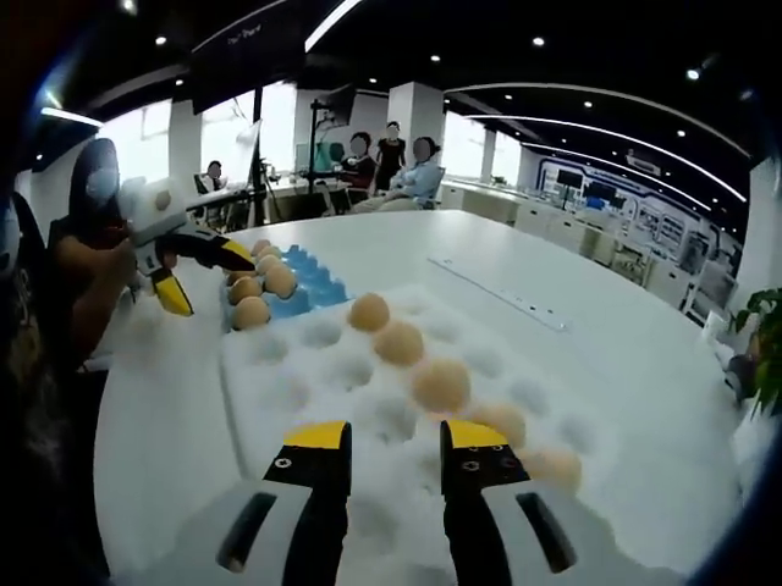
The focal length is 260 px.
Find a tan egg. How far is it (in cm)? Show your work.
Pixel: (370, 314)
Endpoints: (355, 328), (383, 299)
Span in the image = sqrt((383 - 355)**2 + (328 - 299)**2) = 40 px
Real span ~ 3.8 cm
Depth = focal length * real span / span in the image = 260 * 3.8 / 40 = 24.7 cm
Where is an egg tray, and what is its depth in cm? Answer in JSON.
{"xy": [319, 289], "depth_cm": 31.2}
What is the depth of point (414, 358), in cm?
20.2
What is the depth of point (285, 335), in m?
0.220
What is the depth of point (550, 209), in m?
2.161
